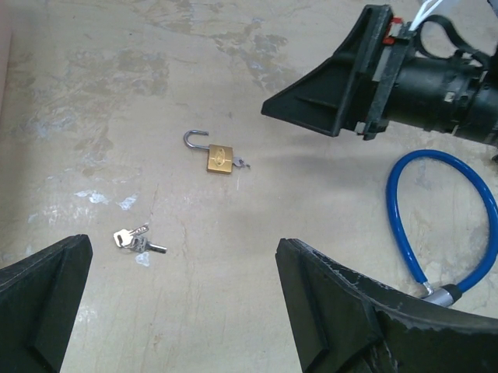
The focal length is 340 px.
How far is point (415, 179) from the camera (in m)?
0.49
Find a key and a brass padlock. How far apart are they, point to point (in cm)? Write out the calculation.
Key: pixel (124, 236), depth ≈ 38.1 cm
Brass padlock: pixel (222, 161), depth ≈ 43.4 cm
Gap across the image ≈ 14.6 cm
Depth gap = 43.4 − 38.1 = 5.3 cm
Distance = √(gap across the image² + depth gap²) = √(14.6² + 5.3²) = 15.5 cm
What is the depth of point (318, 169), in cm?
46.7
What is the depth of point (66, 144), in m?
0.42
